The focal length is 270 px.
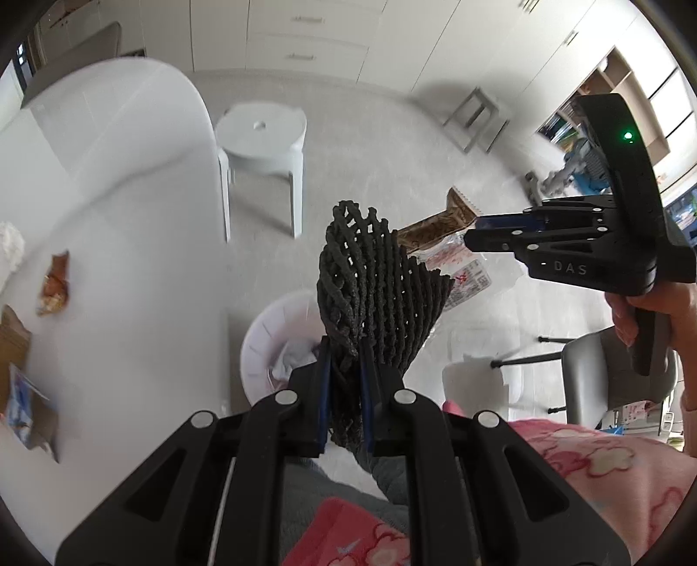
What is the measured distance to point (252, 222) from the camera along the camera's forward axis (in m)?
1.00

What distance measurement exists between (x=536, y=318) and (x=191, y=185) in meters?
1.62

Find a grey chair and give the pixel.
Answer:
(610, 362)

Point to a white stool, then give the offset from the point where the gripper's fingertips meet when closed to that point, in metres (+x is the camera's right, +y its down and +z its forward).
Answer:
(262, 131), offset (-0.224, -0.459, 0.502)

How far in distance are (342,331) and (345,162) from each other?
1.26 metres

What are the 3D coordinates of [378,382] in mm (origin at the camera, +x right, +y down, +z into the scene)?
(12, 34, 87)

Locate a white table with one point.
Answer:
(109,196)

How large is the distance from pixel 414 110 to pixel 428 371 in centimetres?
166.8

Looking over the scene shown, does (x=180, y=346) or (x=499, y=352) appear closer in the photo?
(x=180, y=346)

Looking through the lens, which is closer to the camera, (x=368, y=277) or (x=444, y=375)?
(x=368, y=277)

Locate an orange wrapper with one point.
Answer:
(55, 285)

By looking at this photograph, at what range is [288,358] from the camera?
1.741ft

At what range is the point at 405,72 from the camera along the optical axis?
1.35 metres

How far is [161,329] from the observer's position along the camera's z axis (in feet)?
0.53

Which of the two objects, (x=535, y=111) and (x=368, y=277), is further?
(x=535, y=111)

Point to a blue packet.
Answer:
[22,401]

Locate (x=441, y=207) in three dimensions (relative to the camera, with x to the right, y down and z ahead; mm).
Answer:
(503, -392, 1262)

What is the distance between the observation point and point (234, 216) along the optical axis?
99.0 centimetres

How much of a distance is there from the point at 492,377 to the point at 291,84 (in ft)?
6.68

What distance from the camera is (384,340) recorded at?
0.429 ft

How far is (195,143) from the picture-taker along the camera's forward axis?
0.22m

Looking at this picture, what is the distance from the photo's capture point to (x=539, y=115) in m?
1.42

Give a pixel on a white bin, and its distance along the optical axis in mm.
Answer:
(266, 335), 455 mm
